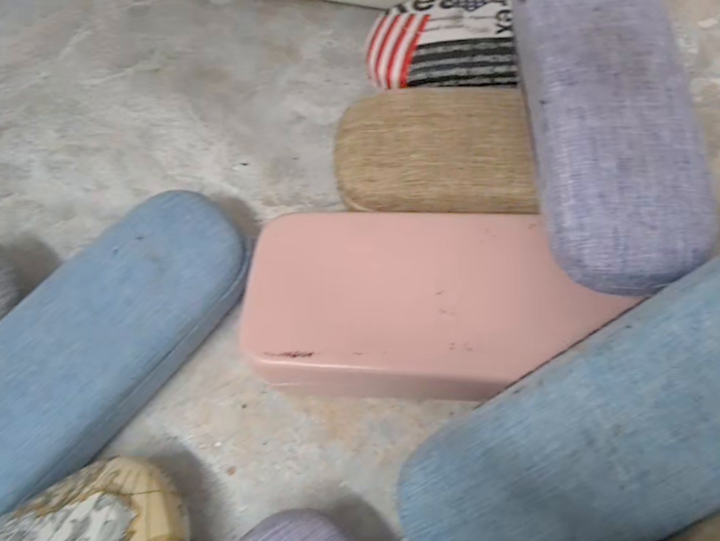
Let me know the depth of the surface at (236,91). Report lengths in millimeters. It's 346 mm away.
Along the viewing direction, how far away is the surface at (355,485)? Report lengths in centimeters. I'd estimate 24.5 cm.
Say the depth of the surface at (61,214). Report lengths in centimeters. Around 33.0 cm.
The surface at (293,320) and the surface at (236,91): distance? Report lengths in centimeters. Around 15.7 cm, point to point.
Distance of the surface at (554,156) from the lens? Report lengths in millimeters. 211 mm from the camera.
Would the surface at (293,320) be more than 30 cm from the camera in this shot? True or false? false
